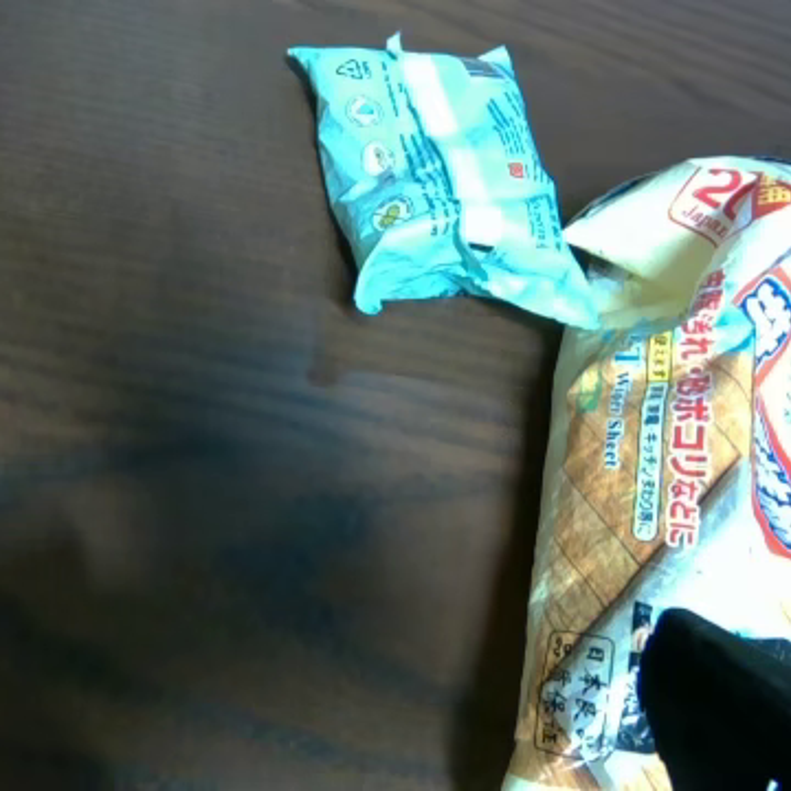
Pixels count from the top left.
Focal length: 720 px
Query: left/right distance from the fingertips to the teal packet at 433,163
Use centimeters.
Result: Roughly 4.3 cm to the right.
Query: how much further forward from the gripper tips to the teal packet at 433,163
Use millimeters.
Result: 156 mm more.
